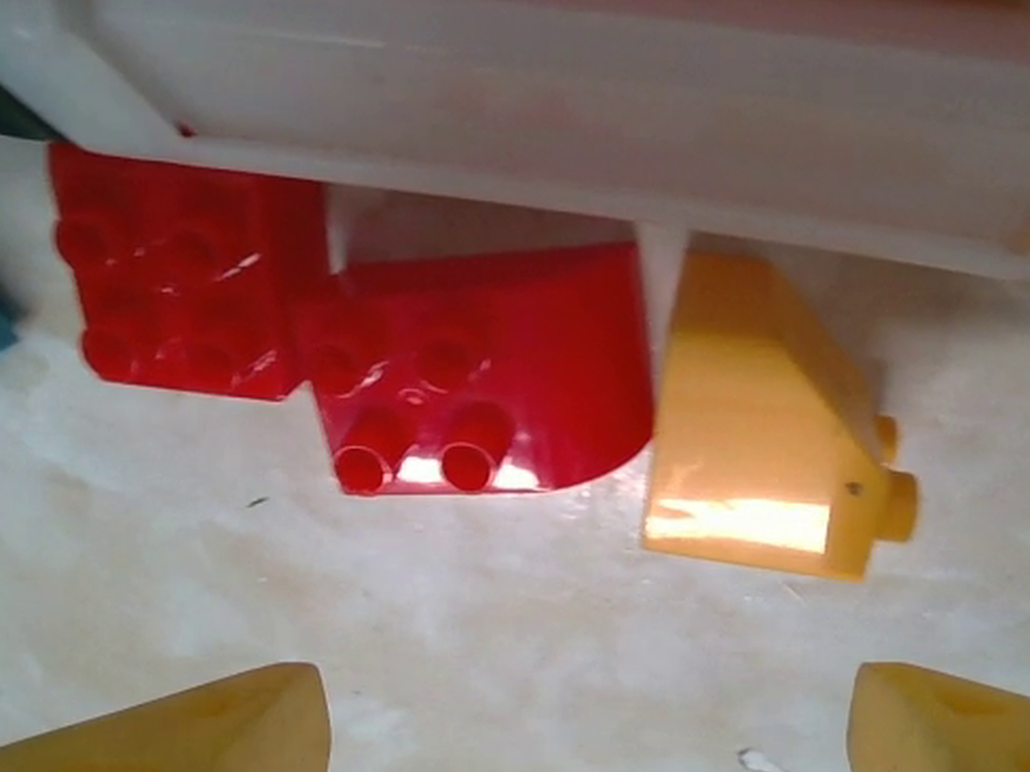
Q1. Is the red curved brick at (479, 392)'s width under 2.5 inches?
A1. yes

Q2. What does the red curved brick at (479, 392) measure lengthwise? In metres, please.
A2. 0.05 metres or so.

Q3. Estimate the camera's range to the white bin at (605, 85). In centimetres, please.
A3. It's roughly 7 centimetres from the lens.

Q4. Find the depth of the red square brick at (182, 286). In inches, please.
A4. The red square brick at (182, 286) sits about 5 inches away.

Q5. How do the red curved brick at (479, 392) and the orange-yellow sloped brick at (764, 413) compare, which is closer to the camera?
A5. Going with the orange-yellow sloped brick.

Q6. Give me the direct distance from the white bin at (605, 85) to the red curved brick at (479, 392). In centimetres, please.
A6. Around 5 centimetres.

